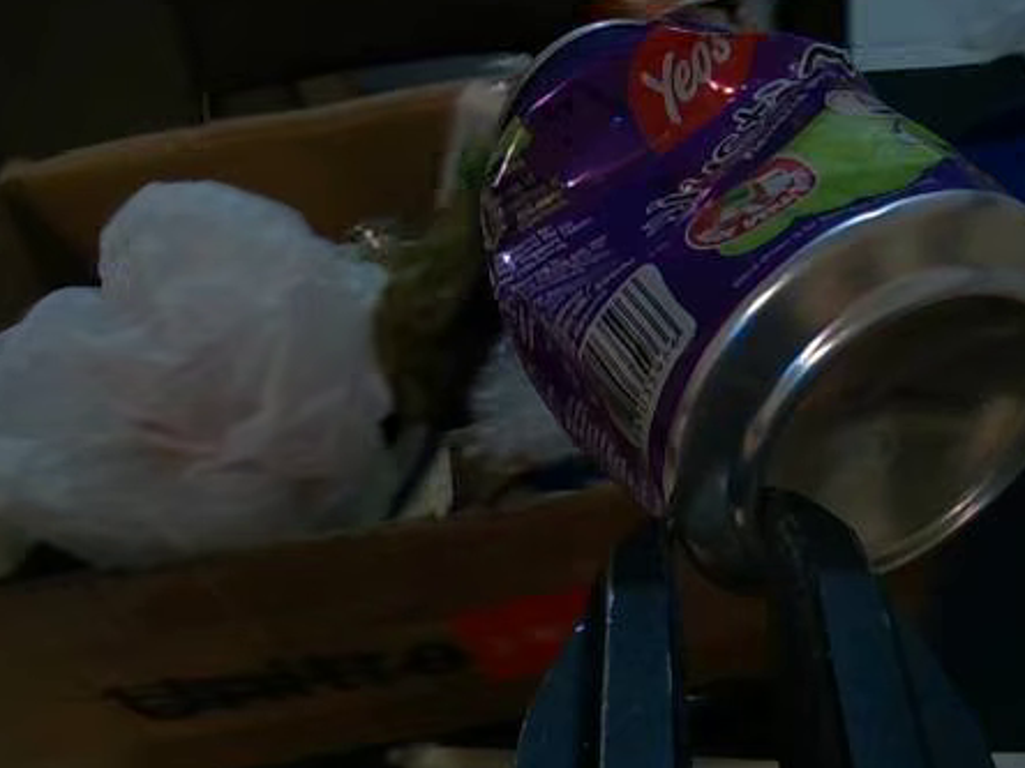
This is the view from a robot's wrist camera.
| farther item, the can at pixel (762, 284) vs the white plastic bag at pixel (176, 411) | The white plastic bag. |
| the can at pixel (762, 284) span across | 5.9 centimetres. |
